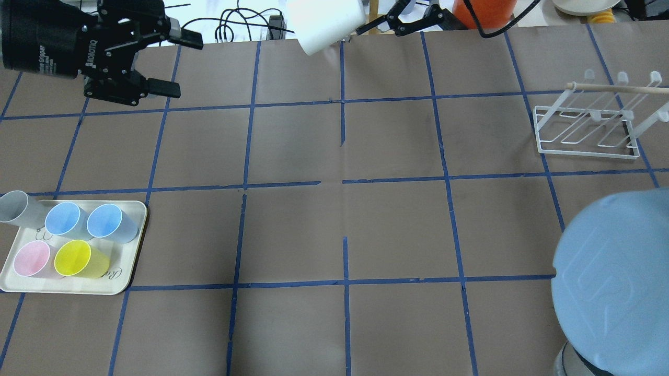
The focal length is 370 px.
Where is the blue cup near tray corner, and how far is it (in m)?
(107, 221), 0.831 m
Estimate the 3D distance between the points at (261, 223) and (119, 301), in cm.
34.4
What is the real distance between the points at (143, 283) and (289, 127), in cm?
50.1
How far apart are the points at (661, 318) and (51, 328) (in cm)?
100.1
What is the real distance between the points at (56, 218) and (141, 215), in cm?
17.1
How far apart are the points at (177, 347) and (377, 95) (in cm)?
76.1
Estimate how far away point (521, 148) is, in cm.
89.9
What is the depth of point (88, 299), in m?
0.800
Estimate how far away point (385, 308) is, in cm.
75.9
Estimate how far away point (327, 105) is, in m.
0.983
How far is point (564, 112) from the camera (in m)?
0.914
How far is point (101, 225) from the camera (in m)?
0.818
